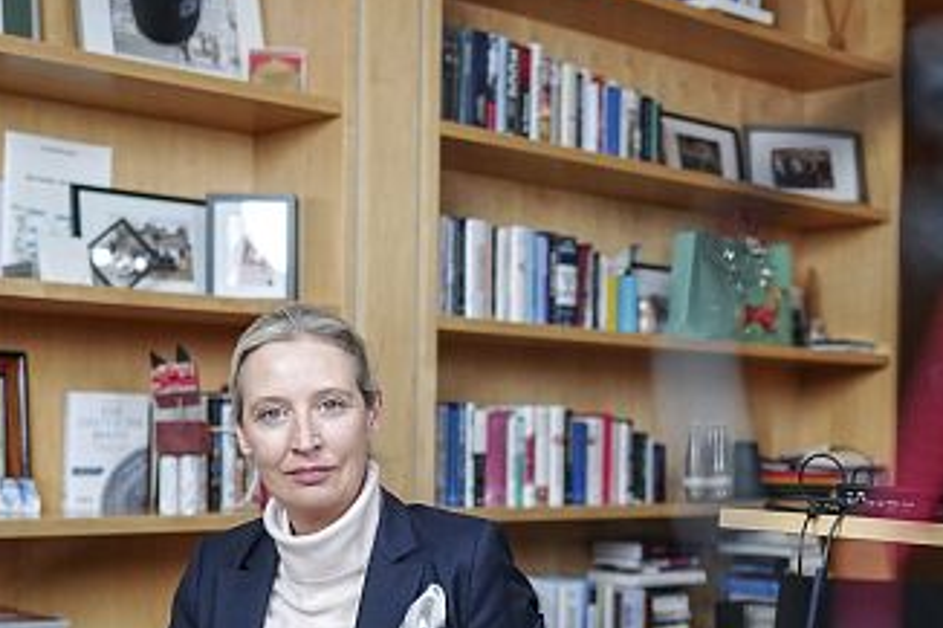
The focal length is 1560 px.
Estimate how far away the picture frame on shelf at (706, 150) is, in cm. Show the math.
Edge pixels: (660, 138), (743, 158)
Real span ≈ 22.0 cm
Apparent span = √((743 - 660)² + (158 - 138)²) = 85 px
Depth = focal length · real span / apparent span = 1560 · 22.0 / 85 = 403.8 cm
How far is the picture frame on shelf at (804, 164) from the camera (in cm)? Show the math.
Edge pixels: (747, 162), (862, 167)
Real span ≈ 31.3 cm
Apparent span = √((862 - 747)² + (167 - 162)²) = 115 px
Depth = focal length · real span / apparent span = 1560 · 31.3 / 115 = 424.6 cm
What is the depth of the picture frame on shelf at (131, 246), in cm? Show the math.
Edge pixels: (72, 234), (208, 234)
Real span ≈ 25.4 cm
Apparent span = 208 - 72 = 136 px
Depth = focal length · real span / apparent span = 1560 · 25.4 / 136 = 291.4 cm
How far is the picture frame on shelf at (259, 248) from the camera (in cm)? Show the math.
Edge pixels: (253, 195), (253, 300)
Real span ≈ 20.1 cm
Apparent span = 300 - 195 = 105 px
Depth = focal length · real span / apparent span = 1560 · 20.1 / 105 = 298.6 cm
